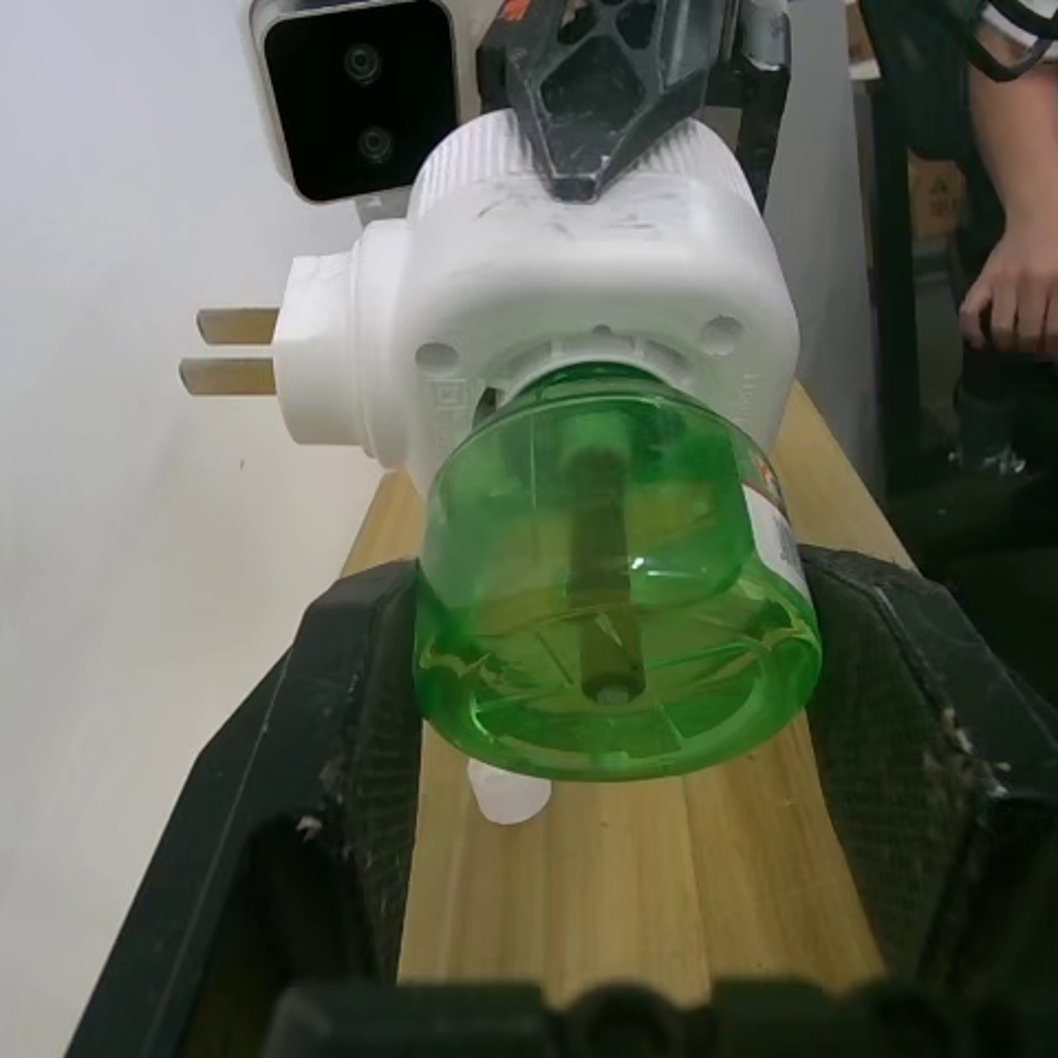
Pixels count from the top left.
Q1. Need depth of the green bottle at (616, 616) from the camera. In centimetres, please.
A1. 8.3 cm.

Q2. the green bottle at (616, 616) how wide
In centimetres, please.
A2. 3.9 cm.

